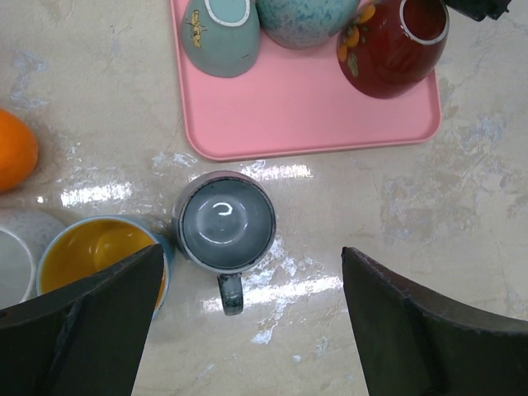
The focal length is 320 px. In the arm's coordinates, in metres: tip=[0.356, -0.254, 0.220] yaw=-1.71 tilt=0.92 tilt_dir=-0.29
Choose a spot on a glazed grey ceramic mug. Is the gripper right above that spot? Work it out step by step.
Glazed grey ceramic mug: pixel (224, 226)
Where the gripper would land: (223, 235)
Error right in the picture ≈ 0.002 m
Error up in the picture ≈ 0.009 m
Picture right, in the arm's axes = (cos(yaw), sin(yaw)) = (cos(-1.71), sin(-1.71)) = (-0.139, -0.990)
Picture up, in the arm's axes = (-sin(yaw), cos(yaw)) = (0.990, -0.139)
Move = error right * picture right + error up * picture up = 0.002 * (-0.139, -0.990) + 0.009 * (0.990, -0.139) = (0.009, -0.003) m
Target = tip + move = (0.356, -0.254) + (0.009, -0.003) = (0.365, -0.257) m
Distance to move = sqrt(0.009^2 + (-0.003)^2) = 0.009 m
Lined up (within 0.02 m)? 0.009 < 0.02, so yes
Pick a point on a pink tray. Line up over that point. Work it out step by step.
Pink tray: pixel (294, 105)
Where the gripper would land: (223, 235)
Error right in the picture ≈ 0.077 m
Error up in the picture ≈ 0.146 m
Picture right, in the arm's axes = (cos(yaw), sin(yaw)) = (cos(-1.71), sin(-1.71)) = (-0.139, -0.990)
Picture up, in the arm's axes = (-sin(yaw), cos(yaw)) = (0.990, -0.139)
Move = error right * picture right + error up * picture up = 0.077 * (-0.139, -0.990) + 0.146 * (0.990, -0.139) = (0.134, -0.097) m
Target = tip + move = (0.356, -0.254) + (0.134, -0.097) = (0.490, -0.351) m
Distance to move = sqrt(0.134^2 + (-0.097)^2) = 0.165 m
Already lined up (within 0.02 m)? 0.165 >= 0.02, so no
